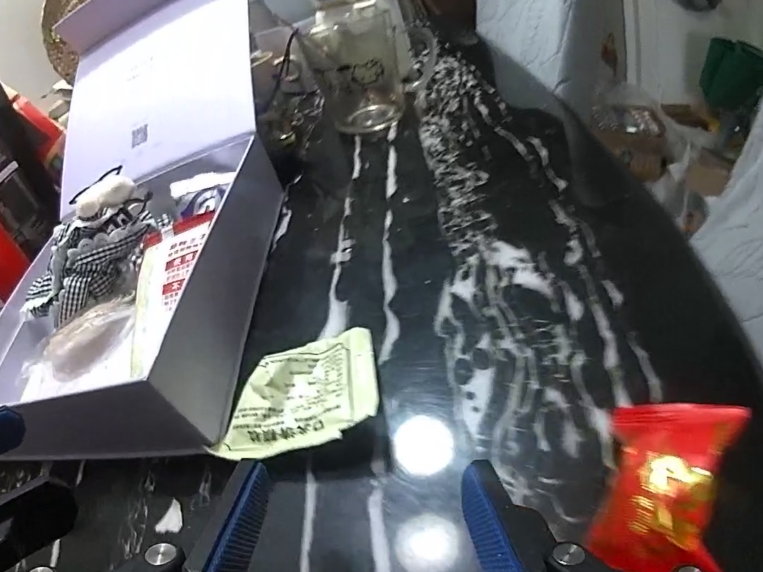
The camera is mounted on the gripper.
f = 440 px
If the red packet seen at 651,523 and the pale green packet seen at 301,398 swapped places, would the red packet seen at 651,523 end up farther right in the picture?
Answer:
no
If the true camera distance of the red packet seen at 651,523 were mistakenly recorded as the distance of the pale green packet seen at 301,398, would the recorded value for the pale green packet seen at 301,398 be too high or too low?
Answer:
too low
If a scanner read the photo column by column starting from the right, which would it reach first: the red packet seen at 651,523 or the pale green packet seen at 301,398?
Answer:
the red packet
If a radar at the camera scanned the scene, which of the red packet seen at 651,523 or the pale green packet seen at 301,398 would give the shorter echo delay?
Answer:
the red packet
